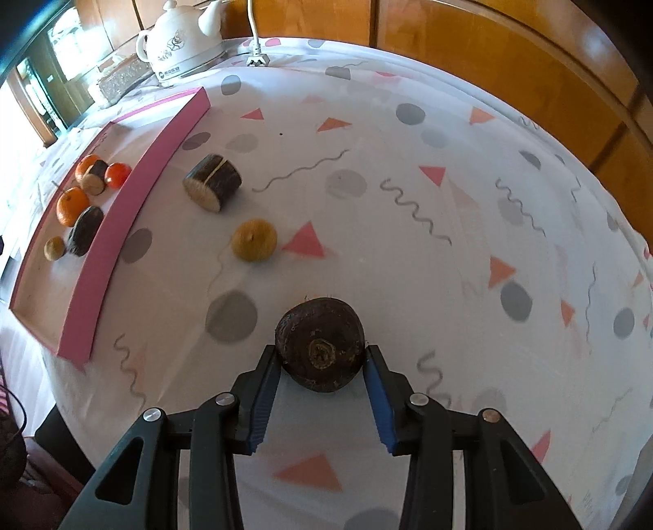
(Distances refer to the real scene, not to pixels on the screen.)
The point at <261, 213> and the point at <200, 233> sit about 5 cm from each other.
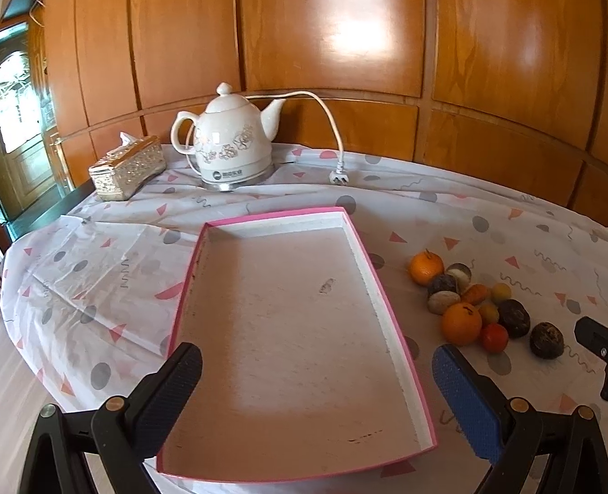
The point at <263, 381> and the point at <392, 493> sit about 14 cm from each other.
